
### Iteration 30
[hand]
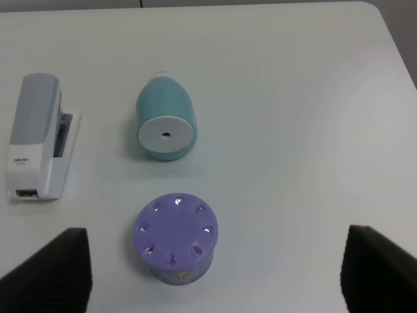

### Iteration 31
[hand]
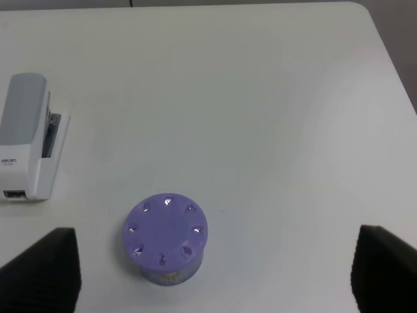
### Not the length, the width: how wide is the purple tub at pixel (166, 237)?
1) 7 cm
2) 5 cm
1

